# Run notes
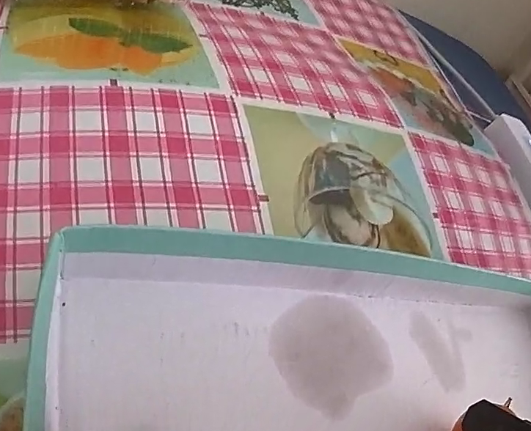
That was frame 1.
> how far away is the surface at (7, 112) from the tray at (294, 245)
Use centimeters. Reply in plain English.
Going straight from the tray at (294, 245) to the surface at (7, 112) covers 14cm.
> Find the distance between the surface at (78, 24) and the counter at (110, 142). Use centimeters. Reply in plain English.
The real-world distance between the surface at (78, 24) and the counter at (110, 142) is approximately 10cm.
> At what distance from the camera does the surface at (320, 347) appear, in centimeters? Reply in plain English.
The surface at (320, 347) has a depth from the camera of 18cm.
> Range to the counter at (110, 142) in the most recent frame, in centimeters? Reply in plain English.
The counter at (110, 142) in the most recent frame sits 19cm from the camera.
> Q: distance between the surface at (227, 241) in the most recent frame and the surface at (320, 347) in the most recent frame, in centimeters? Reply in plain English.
Taking depth into account, the surface at (227, 241) in the most recent frame and the surface at (320, 347) in the most recent frame are 6cm apart.
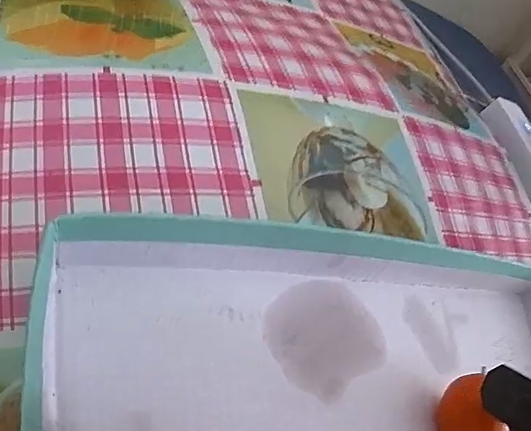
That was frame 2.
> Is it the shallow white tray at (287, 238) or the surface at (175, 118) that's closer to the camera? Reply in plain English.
Of the shallow white tray at (287, 238) and the surface at (175, 118), the lower depth value goes to the shallow white tray at (287, 238).
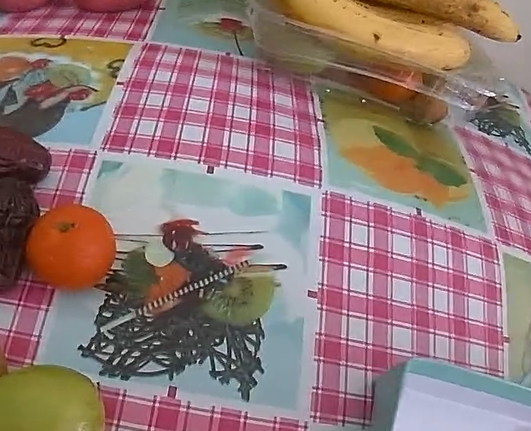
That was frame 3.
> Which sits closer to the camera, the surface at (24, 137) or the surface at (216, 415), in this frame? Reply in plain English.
In the comparison between the surface at (24, 137) and the surface at (216, 415), the closer to the camera is the surface at (216, 415).
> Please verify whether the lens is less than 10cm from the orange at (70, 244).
No.
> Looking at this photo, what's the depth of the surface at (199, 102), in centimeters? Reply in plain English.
The depth of the surface at (199, 102) is 28cm.
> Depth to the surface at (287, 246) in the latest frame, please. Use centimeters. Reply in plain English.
From the look of it, the surface at (287, 246) in the latest frame is 23cm from the camera.
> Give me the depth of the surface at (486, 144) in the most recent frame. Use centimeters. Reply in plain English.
Looking through the camera, the surface at (486, 144) in the most recent frame is about 35cm away.
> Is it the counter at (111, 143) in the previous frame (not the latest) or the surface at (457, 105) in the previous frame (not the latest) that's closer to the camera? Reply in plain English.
Of the counter at (111, 143) in the previous frame (not the latest) and the surface at (457, 105) in the previous frame (not the latest), the one in front from the camera's view is the counter at (111, 143) in the previous frame (not the latest).
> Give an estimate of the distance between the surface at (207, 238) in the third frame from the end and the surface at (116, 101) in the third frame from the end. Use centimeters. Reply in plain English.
The vector from the surface at (207, 238) in the third frame from the end to the surface at (116, 101) in the third frame from the end has a length of 10cm.
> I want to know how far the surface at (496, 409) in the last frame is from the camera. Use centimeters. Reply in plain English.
The scene depth at the surface at (496, 409) in the last frame is 20cm.
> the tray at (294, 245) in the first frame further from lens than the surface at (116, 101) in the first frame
No.
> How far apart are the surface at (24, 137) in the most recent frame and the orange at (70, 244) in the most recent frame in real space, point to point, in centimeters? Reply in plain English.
Going straight from the surface at (24, 137) in the most recent frame to the orange at (70, 244) in the most recent frame covers 8cm.
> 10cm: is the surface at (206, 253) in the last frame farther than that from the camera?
Yes.
